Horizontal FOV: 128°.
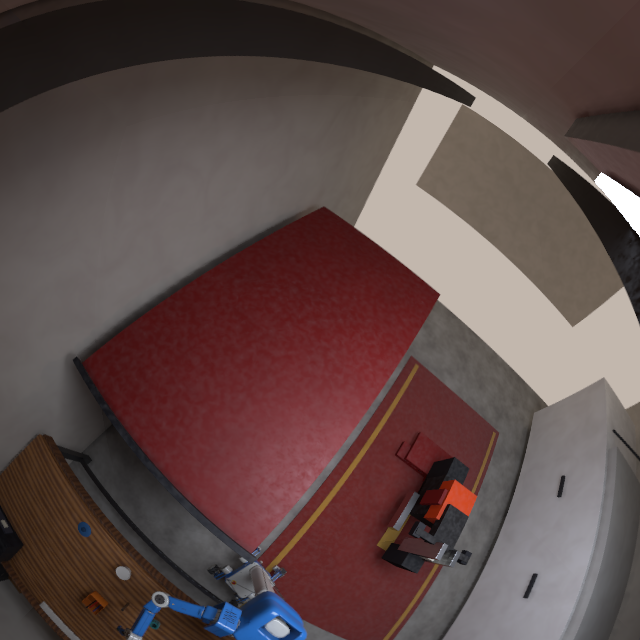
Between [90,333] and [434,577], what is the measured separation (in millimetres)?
4175

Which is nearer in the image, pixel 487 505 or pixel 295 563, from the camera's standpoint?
pixel 295 563

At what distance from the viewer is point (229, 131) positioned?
1362 millimetres

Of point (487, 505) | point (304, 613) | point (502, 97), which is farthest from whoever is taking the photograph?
point (487, 505)

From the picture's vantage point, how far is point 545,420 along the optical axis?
337.5 centimetres

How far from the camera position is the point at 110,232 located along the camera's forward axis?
1.176m

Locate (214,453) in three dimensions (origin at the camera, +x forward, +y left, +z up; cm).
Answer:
(133.2, 55.8, -70.6)

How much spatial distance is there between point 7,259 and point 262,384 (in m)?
1.534

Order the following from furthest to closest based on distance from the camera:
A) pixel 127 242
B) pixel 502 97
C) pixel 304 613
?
pixel 304 613 > pixel 502 97 > pixel 127 242

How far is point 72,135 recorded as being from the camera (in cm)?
65.6

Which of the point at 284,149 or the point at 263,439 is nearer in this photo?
the point at 263,439

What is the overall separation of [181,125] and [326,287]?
1.506m

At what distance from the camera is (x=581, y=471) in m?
2.059

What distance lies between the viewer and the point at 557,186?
15.682 feet

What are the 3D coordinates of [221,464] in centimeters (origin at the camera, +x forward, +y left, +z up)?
(131.2, 51.7, -75.9)

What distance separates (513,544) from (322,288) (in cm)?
381.8

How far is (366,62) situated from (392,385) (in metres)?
3.379

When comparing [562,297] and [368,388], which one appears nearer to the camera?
[368,388]

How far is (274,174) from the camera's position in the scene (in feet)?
6.662

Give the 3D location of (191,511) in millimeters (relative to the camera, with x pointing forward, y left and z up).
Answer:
(1089, 632, -941)

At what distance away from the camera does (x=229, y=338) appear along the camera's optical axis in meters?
1.721

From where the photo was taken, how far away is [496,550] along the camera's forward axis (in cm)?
231.0

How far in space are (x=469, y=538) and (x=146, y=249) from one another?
4565mm
